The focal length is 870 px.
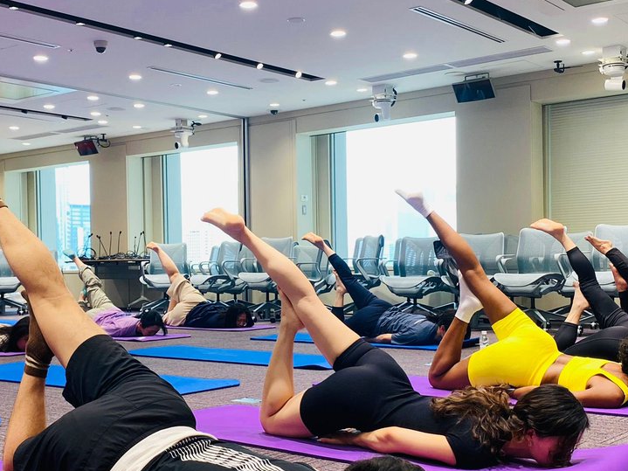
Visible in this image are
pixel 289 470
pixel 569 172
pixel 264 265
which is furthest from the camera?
pixel 569 172

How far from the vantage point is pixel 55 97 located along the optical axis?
1074 centimetres

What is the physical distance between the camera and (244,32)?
7.84 metres

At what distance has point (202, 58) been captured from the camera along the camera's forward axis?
873 cm

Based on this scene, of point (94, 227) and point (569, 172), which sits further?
point (94, 227)

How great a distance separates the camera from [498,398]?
2.83m

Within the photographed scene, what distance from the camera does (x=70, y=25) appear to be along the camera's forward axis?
744 cm

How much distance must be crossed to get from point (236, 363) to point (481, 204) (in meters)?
5.27

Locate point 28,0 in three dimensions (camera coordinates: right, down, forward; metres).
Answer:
(-2.22, -1.82, 6.73)

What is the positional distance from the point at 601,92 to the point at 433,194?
2535 millimetres

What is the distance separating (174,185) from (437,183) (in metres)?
4.90

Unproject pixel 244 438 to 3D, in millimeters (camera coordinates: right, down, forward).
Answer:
(-278, 806, 3415)

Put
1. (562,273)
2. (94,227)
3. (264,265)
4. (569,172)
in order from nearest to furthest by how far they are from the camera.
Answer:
(264,265), (562,273), (569,172), (94,227)

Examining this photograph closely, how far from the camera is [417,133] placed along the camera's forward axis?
38.6 feet

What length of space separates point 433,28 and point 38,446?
652 centimetres

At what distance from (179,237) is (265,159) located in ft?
8.66

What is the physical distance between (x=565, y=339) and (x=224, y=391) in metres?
2.26

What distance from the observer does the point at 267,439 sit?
11.1ft

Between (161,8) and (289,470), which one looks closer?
(289,470)

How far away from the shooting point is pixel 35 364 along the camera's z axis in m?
2.33

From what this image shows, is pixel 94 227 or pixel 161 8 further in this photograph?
pixel 94 227

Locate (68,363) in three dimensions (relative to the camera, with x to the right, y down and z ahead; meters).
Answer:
(-0.65, 0.34, 2.25)

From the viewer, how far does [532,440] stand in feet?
9.24
